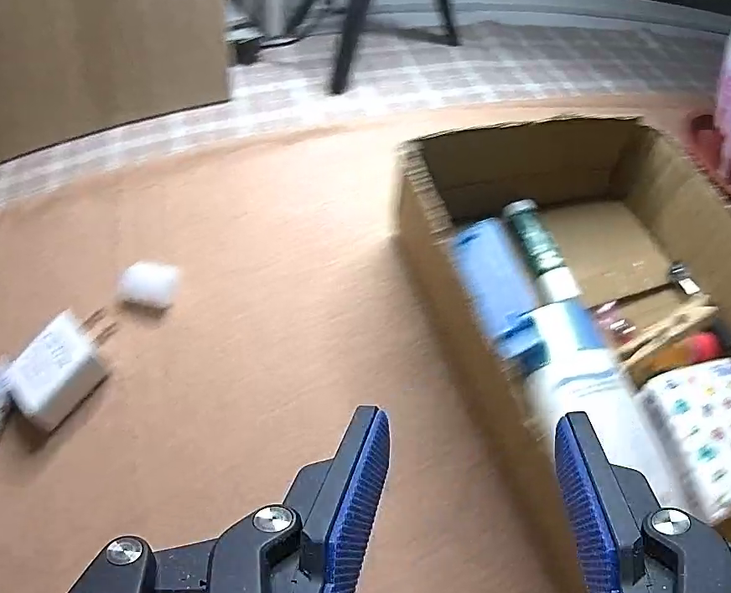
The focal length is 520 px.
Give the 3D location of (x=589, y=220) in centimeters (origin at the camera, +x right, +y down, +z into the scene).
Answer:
(13.8, -4.8, 29.6)

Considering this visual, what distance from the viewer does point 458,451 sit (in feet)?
0.722

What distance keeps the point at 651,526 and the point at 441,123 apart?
32.7 cm

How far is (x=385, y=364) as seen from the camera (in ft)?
0.800

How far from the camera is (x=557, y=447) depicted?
4.33 inches

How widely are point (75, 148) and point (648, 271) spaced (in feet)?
1.324

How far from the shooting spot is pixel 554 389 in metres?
0.204

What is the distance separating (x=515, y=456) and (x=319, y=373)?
0.320ft

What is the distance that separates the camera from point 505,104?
0.377m

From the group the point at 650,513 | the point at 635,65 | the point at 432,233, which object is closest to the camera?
the point at 650,513

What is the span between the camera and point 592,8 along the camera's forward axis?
0.517 m

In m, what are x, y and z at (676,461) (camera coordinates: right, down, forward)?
(0.129, 0.073, 0.183)

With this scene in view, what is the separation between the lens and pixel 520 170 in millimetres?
277

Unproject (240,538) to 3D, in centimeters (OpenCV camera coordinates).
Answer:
(-2.2, 3.9, 7.6)

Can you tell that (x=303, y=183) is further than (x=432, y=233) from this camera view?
Yes

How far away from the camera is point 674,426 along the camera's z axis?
18.8 cm

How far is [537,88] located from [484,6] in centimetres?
15.9

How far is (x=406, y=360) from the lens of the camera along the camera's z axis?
0.805 feet

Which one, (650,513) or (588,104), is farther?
(588,104)

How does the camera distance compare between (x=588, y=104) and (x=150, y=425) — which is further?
(x=588, y=104)

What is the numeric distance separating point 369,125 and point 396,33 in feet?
0.526

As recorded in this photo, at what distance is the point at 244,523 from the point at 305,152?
0.914 ft

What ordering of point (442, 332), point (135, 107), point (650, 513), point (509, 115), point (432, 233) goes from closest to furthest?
1. point (650, 513)
2. point (432, 233)
3. point (442, 332)
4. point (135, 107)
5. point (509, 115)
